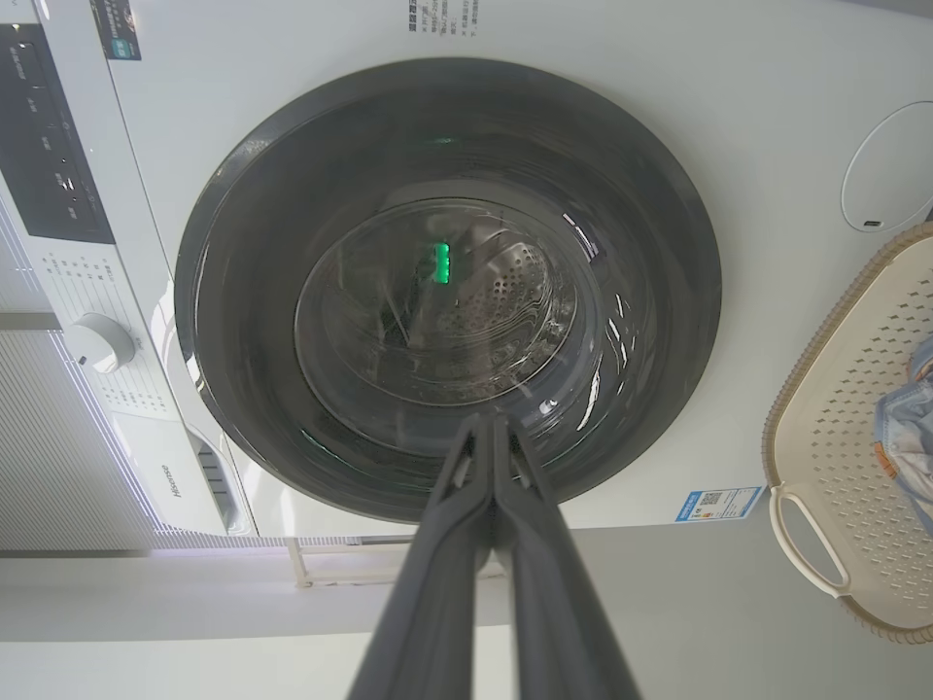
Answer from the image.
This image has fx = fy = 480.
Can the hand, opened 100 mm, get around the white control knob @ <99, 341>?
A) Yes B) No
A) Yes
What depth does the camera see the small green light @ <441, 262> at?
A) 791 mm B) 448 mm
B) 448 mm
